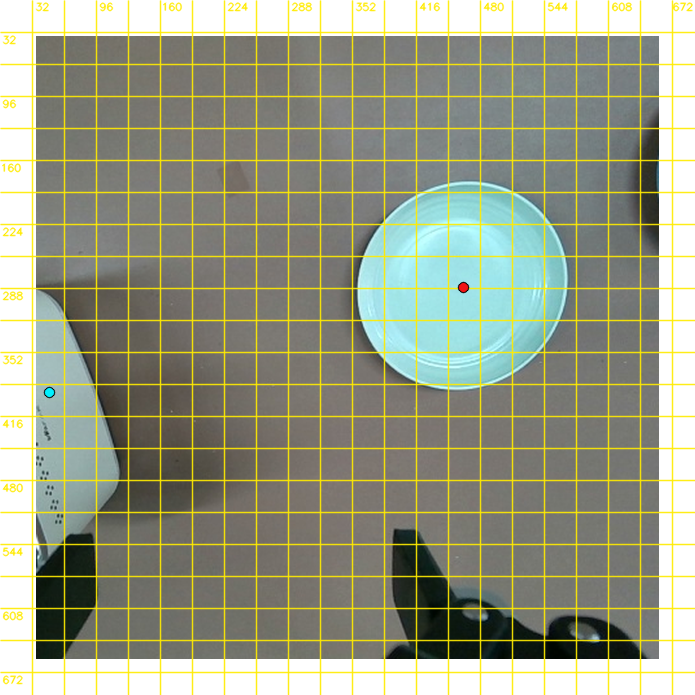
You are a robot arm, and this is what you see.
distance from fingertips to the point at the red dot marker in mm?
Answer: 407mm
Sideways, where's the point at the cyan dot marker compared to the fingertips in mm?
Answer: 195mm left
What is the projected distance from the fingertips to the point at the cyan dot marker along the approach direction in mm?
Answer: 283mm
